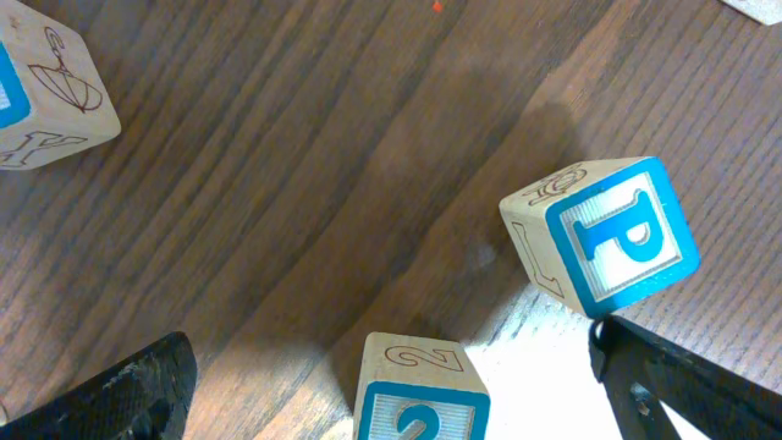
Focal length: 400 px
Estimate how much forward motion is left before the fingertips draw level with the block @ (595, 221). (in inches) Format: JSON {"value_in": 0.4}
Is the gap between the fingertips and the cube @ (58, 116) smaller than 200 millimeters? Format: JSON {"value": true}
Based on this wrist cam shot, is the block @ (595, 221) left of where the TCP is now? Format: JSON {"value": false}
